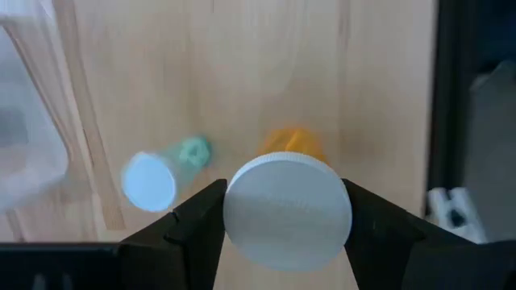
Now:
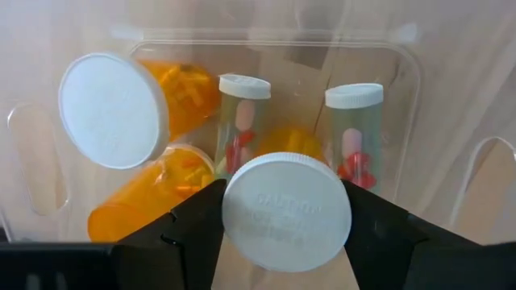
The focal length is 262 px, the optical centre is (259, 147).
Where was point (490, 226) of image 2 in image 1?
[126, 119]
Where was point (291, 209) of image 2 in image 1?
moved
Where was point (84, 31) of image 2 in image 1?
out of view
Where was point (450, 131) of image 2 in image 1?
[48, 56]
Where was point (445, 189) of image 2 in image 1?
[78, 103]
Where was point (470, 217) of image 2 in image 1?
[110, 118]
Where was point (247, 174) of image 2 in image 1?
moved
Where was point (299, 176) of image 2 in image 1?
moved
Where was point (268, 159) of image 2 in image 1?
moved
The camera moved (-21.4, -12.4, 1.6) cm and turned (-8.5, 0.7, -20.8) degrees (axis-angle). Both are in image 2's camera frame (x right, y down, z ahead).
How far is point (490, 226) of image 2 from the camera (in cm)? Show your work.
In image 1: (126, 119)
Lens distortion: small
Without the rotation = (126, 119) rotated by (8.5, -0.7, 20.8) degrees = (143, 30)
Disparity in x = 143 - 490 = -347 px
Pixels from centre = 143 - 259 = -116 px
Depth = (focal length × move right - pixels from centre × move ahead) / disparity = (262 × (-21.4) - (-116) × 1.6) / (-347) = (-5606.8 - (-185.6)) / (-347) = -5421.2 / (-347) = 15.6 cm
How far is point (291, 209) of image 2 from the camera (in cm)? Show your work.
In image 1: it moved, so can't triangulate
Depth ≈ 8.9 cm
